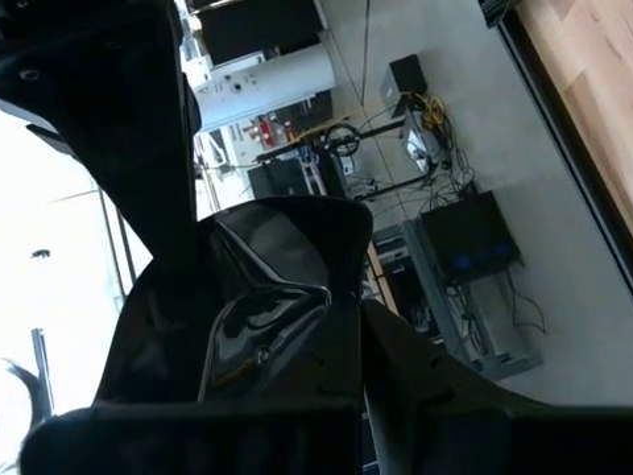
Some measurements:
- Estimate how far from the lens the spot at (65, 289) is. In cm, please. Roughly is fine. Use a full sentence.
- The spot at (65, 289) has a depth from the camera of 272 centimeters.
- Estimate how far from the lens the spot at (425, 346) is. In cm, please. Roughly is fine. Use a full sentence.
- The spot at (425, 346) has a depth from the camera of 8 centimeters.
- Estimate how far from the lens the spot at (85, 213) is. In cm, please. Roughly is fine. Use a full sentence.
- The spot at (85, 213) has a depth from the camera of 292 centimeters.
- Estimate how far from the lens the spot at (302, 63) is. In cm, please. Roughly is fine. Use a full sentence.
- The spot at (302, 63) has a depth from the camera of 545 centimeters.
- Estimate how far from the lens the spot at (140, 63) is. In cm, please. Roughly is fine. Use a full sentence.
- The spot at (140, 63) has a depth from the camera of 13 centimeters.
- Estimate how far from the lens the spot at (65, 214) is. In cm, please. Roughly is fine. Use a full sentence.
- The spot at (65, 214) has a depth from the camera of 284 centimeters.
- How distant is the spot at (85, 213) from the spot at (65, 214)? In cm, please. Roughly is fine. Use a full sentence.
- The 3D distance between the spot at (65, 214) and the spot at (85, 213) comes to 12 centimeters.
